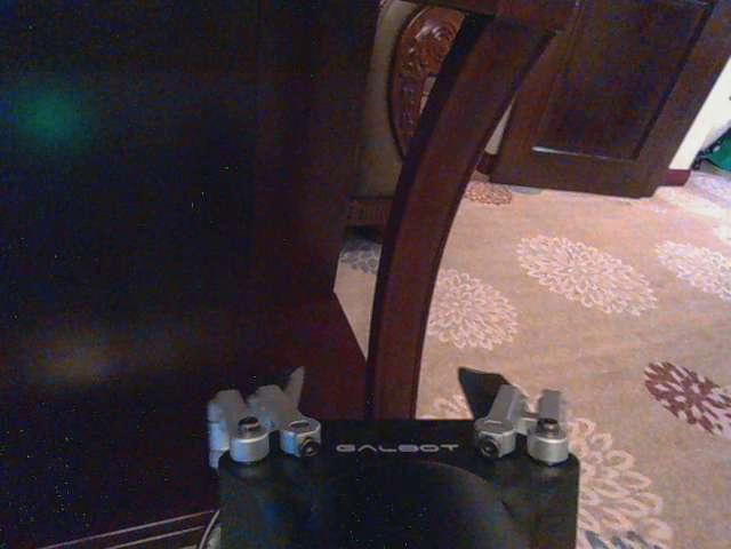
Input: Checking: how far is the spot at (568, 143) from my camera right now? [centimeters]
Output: 193.5
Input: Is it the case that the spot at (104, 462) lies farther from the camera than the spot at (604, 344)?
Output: no
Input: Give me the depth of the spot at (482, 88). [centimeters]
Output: 38.8
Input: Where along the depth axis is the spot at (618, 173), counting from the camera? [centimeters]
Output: 204.8
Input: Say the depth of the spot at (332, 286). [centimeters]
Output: 95.9
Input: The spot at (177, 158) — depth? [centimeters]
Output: 68.2
